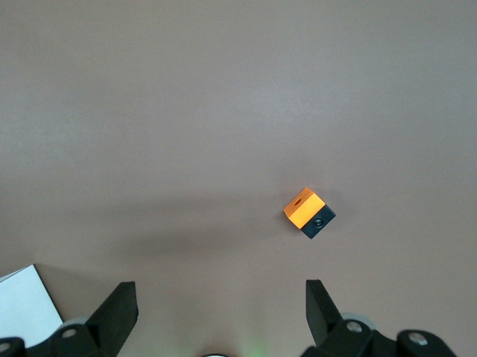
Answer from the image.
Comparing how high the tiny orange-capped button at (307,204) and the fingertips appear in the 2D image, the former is higher.
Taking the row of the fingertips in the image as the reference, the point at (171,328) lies below it.
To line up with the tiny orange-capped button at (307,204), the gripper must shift right.
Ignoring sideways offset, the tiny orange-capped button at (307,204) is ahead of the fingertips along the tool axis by 15.6 in.
